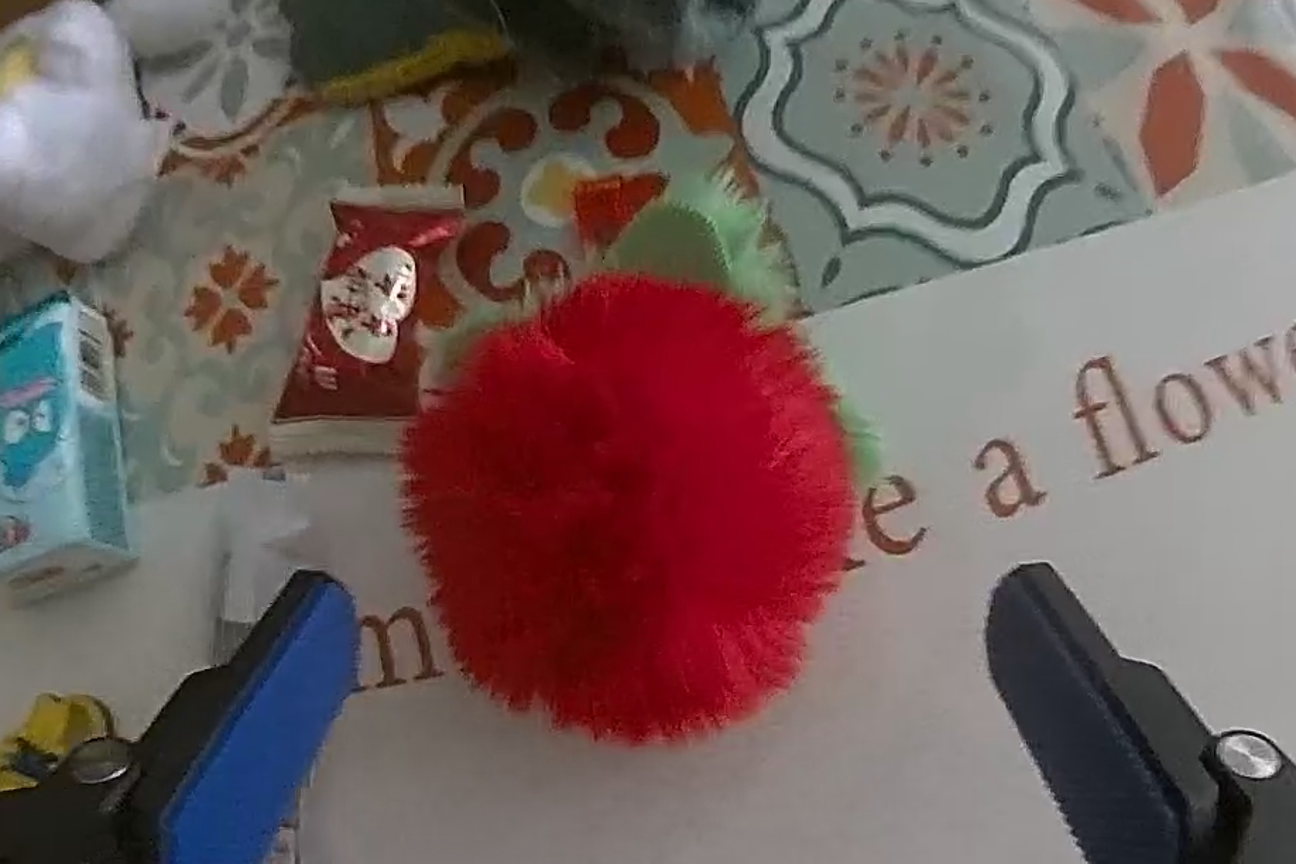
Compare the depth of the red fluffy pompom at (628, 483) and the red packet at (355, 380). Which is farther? the red packet
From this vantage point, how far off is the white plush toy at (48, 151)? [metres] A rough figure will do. 0.17 metres
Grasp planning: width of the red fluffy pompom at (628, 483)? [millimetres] 73 millimetres
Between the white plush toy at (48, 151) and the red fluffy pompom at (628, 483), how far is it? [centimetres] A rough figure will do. 17 centimetres
